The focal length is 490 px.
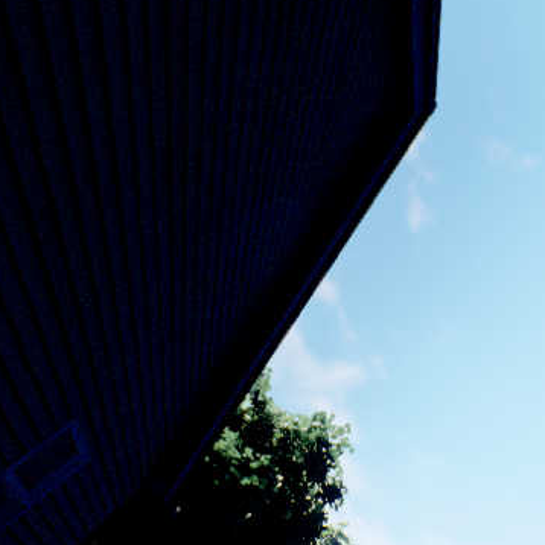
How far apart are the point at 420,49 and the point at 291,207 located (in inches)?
84.6

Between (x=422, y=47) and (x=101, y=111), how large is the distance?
3.63 meters

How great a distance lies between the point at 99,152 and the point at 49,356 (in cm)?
177

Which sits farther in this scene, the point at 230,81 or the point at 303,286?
the point at 303,286

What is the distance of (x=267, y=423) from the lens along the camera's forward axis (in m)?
37.0

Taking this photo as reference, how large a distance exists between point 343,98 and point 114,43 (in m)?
3.02

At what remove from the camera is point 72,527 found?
633 centimetres

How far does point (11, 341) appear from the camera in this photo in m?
3.75

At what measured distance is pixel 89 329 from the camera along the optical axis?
172 inches

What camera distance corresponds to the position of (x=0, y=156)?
2.98m

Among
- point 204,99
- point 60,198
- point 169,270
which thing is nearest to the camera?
point 60,198

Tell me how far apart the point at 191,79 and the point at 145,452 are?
5121 millimetres

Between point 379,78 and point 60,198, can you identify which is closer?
point 60,198

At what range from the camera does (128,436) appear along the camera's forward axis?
20.1 ft

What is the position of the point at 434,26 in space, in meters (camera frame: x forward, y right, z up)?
(5.17, 1.63, 2.38)

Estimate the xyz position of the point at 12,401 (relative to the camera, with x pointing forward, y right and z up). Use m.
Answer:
(4.11, -2.11, -1.09)

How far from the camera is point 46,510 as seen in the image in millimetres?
5534

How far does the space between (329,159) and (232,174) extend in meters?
1.83

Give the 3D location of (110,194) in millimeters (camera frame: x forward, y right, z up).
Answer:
(3748, -1133, 514)

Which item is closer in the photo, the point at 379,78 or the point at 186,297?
the point at 186,297

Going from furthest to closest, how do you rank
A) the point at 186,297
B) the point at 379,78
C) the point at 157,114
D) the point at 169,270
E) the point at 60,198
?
the point at 379,78
the point at 186,297
the point at 169,270
the point at 157,114
the point at 60,198

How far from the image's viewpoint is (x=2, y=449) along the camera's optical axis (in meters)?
4.33

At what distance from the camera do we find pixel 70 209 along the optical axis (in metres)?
3.54
